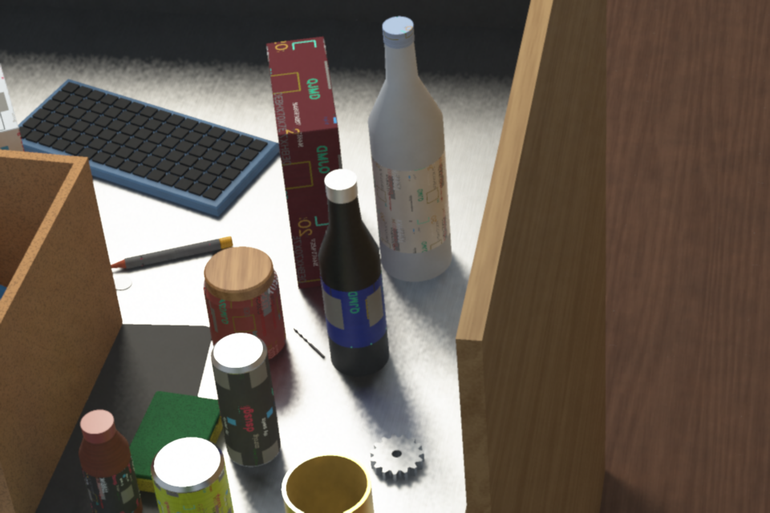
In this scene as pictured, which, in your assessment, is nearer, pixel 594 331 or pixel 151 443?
pixel 151 443

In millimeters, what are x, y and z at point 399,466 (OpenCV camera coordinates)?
(14, 199, 1906)

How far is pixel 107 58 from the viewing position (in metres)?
2.466

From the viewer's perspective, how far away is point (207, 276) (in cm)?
199.0

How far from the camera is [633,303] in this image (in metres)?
3.238

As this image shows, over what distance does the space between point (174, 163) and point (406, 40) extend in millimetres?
430

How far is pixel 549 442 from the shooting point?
6.845 feet

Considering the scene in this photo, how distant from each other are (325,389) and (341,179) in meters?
0.238

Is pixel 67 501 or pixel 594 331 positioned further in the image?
pixel 594 331

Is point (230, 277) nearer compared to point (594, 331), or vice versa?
point (230, 277)

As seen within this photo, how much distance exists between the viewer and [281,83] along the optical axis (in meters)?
2.050

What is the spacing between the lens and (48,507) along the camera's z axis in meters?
1.910

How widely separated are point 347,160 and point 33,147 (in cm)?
36.6

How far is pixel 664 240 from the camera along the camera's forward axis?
10.986 ft

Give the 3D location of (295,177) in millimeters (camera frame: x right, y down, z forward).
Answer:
(-90, -80, 2023)

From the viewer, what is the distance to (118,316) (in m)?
2.083

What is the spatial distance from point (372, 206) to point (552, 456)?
341mm
